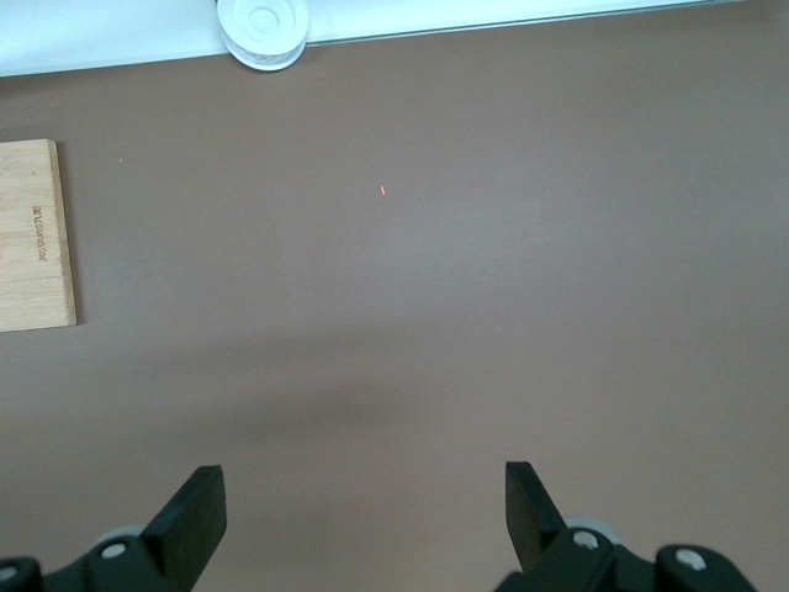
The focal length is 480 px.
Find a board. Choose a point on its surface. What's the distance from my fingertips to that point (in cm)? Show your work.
Where the fingertips would meet: at (366, 471), depth ~ 16.4 cm
Board: at (37, 290), depth ~ 60.1 cm
Ahead = object depth - fingertip depth = 60.1 - 16.4 = 43.7 cm
Right of the fingertips ~ -44.7 cm
Down from the fingertips ~ -6.9 cm
Total distance = sqrt(ahead**2 + right**2 + down**2) = sqrt(43.7**2 + (-44.7)**2 + (-6.9)**2) = 62.9 cm
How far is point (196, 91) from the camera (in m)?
0.606
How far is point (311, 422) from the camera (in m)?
0.615
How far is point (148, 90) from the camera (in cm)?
60.7
